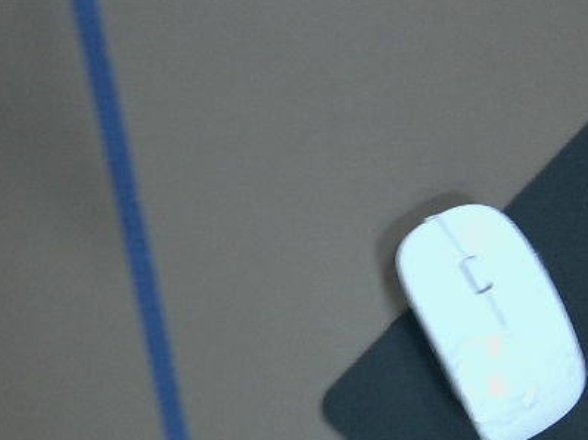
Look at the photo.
more distant: the spot at (350,50) or the spot at (587,380) - The spot at (587,380)
less depth (the spot at (89,33) vs the spot at (388,224)) - The spot at (89,33)
lens-to-spot at (28,358) distance - 27.1cm
viewer distance to the spot at (490,396) - 30.5cm
